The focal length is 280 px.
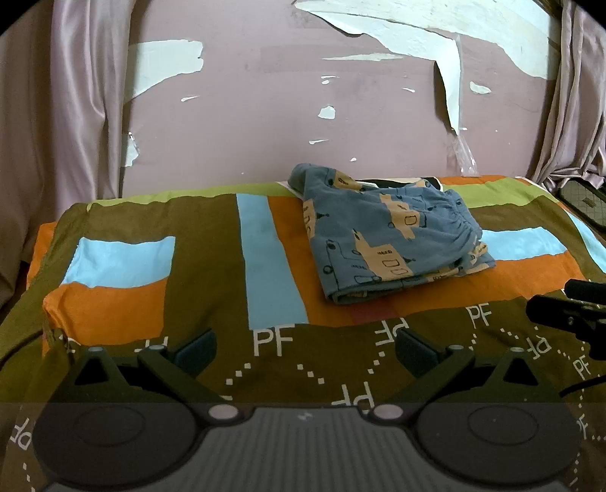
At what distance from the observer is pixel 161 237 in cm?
28.3

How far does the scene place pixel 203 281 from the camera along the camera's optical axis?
0.25m

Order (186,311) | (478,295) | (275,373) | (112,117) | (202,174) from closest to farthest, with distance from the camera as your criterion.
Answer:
(275,373) → (186,311) → (478,295) → (112,117) → (202,174)

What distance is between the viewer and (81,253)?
240 mm

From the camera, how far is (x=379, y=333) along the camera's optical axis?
22.3cm

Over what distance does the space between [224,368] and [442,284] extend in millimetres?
223

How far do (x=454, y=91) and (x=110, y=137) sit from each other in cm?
60.5

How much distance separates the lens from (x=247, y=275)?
0.26 meters

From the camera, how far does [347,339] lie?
0.22 metres

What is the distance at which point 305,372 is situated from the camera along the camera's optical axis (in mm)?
192

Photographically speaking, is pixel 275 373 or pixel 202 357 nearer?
pixel 202 357

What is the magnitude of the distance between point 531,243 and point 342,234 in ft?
1.09

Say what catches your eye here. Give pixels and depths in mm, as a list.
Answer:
- peeling pink wall (265,113): 400 mm
- blue pants (389,242): 286 mm
- bed (205,265): 262 mm

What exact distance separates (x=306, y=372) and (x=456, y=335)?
140 mm

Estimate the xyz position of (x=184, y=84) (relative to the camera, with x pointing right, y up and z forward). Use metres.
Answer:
(-0.187, 0.264, 0.339)

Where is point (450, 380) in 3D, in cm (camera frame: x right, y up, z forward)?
(4.3, -3.7, 7.1)

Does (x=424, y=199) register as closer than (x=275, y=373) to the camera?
No

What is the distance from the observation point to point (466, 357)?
8.4cm
